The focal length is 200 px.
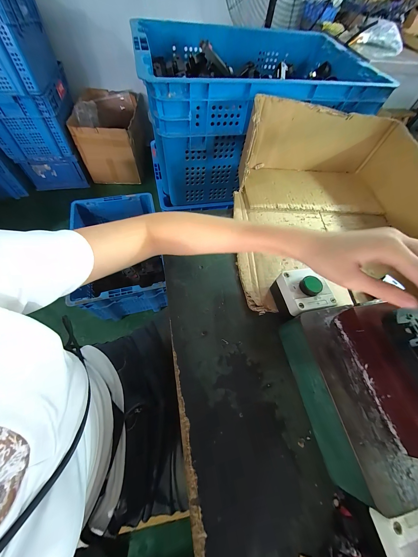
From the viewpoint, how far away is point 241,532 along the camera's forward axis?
20.4cm

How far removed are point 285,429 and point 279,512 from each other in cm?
7.6

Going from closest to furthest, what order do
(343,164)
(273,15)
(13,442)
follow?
(13,442)
(343,164)
(273,15)

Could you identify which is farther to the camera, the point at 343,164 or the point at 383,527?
the point at 343,164

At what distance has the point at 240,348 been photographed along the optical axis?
294 millimetres

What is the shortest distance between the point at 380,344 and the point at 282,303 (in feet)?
0.431

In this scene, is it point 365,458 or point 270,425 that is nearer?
point 365,458

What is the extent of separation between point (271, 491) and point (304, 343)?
0.556ft

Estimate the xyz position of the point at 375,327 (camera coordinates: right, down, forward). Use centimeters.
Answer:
(18.7, 5.5, 22.0)

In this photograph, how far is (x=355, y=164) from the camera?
1.691ft

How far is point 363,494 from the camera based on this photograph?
0.197 meters

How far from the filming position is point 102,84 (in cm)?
157.0

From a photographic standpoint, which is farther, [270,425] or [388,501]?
[270,425]

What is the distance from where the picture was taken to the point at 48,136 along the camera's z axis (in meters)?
1.101

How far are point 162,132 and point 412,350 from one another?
0.549 m

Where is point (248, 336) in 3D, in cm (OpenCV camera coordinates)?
(6.1, 9.0, 30.4)

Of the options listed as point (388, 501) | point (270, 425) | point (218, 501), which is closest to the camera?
point (388, 501)

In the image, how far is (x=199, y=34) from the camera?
55.1 cm

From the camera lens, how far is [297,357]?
0.265m

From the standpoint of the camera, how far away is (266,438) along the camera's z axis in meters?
0.247

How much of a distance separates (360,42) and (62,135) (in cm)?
166.5

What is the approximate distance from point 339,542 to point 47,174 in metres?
1.911

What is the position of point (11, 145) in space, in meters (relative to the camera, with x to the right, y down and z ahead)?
(-1.101, -0.743, 1.091)
